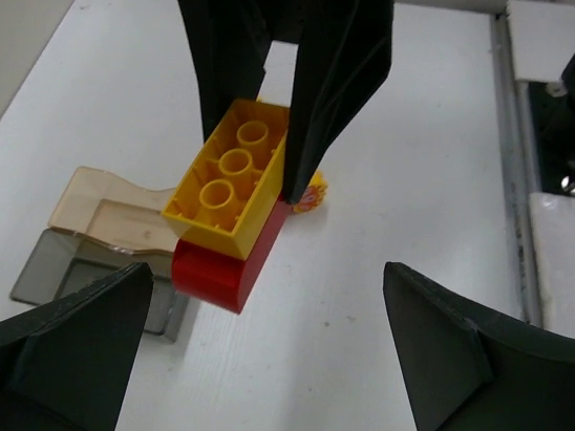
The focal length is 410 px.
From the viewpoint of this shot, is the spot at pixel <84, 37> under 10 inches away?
no
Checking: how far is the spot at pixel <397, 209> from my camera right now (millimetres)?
Depth: 521 millimetres.
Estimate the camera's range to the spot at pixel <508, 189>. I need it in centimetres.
Roughly 54.1 centimetres from the viewpoint.
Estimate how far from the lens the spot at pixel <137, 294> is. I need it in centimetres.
The spot at pixel <137, 294> sits about 13.6 centimetres away.
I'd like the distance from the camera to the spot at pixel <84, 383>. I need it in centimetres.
9.8 centimetres.
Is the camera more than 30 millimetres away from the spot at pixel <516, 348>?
yes
